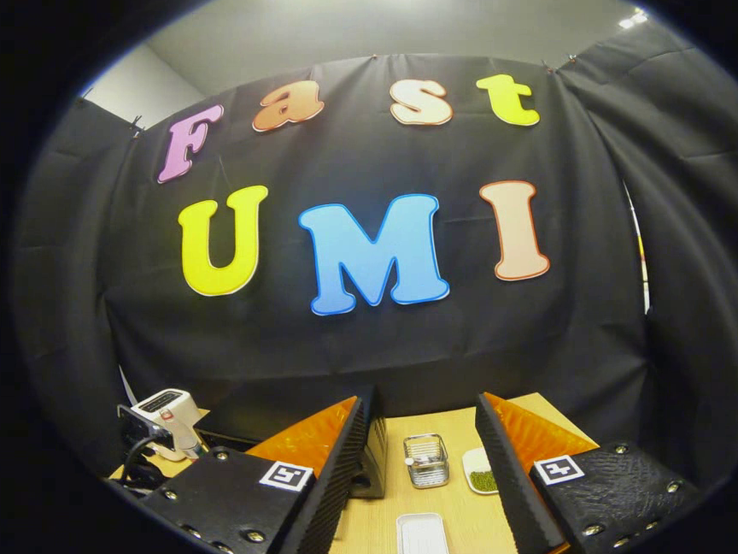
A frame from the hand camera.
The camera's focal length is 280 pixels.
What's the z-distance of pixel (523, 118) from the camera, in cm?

approx. 64.7 cm

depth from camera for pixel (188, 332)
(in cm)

approx. 69.4 cm

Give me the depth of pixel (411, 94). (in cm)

approx. 67.9 cm

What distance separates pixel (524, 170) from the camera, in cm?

approx. 64.4 cm

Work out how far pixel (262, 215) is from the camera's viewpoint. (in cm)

approx. 68.3 cm

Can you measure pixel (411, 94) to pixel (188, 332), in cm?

approx. 107.1 cm

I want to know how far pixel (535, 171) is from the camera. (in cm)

approx. 64.0 cm

